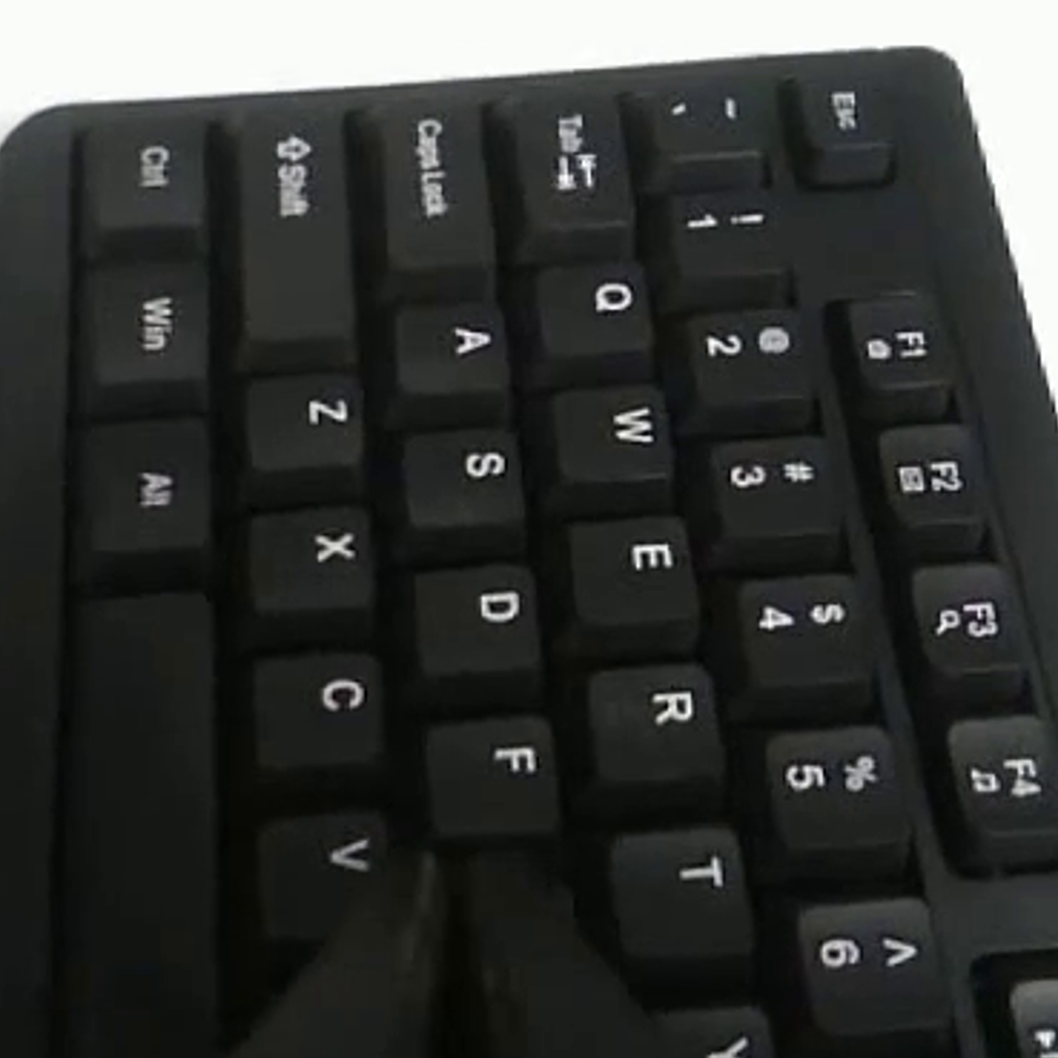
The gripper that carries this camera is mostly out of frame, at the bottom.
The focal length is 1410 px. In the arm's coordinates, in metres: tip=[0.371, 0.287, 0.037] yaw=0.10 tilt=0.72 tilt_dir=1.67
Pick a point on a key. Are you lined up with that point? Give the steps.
Key: at (144, 474)
Spot straight below the gripper: (442, 1051)
Offset right in the picture ~ -0.037 m
Offset up in the picture ~ 0.068 m
Picture right, in the arm's axes = (cos(yaw), sin(yaw)) = (cos(0.10), sin(0.10)) = (0.995, 0.100)
Picture up, in the arm's axes = (-sin(yaw), cos(yaw)) = (-0.100, 0.995)
Move = offset right * picture right + offset up * picture up = -0.037 * (0.995, 0.100) + 0.068 * (-0.100, 0.995) = (-0.044, 0.064) m
New position = tip + move = (0.371, 0.287) + (-0.044, 0.064) = (0.327, 0.351) m
Distance to move = sqrt((-0.044)**2 + 0.064**2) = 0.078 m
Lined up (within 0.02 m)? 0.078 >= 0.02, so no
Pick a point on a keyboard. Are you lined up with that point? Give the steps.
Keyboard: at (546, 465)
Spot straight below the gripper: (442, 1051)
Offset right in the picture ~ 0.012 m
Offset up in the picture ~ 0.070 m
Picture right, in the arm's axes = (cos(yaw), sin(yaw)) = (cos(0.10), sin(0.10)) = (0.995, 0.100)
Picture up, in the arm's axes = (-sin(yaw), cos(yaw)) = (-0.100, 0.995)
Move = offset right * picture right + offset up * picture up = 0.012 * (0.995, 0.100) + 0.070 * (-0.100, 0.995) = (0.005, 0.071) m
New position = tip + move = (0.371, 0.287) + (0.005, 0.071) = (0.376, 0.358) m
Distance to move = sqrt(0.005**2 + 0.071**2) = 0.071 m
Lined up (within 0.02 m)? 0.071 >= 0.02, so no
